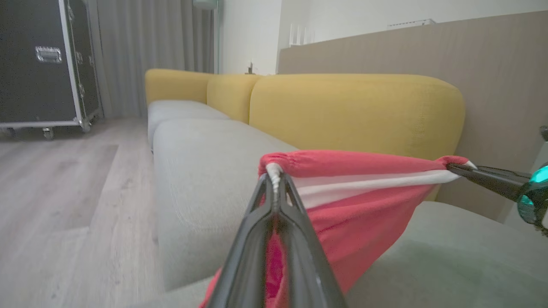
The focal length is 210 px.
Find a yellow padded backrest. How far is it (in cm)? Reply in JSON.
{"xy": [381, 114], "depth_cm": 64.2}
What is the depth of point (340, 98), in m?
0.778
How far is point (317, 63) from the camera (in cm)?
129.9
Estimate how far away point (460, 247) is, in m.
0.356
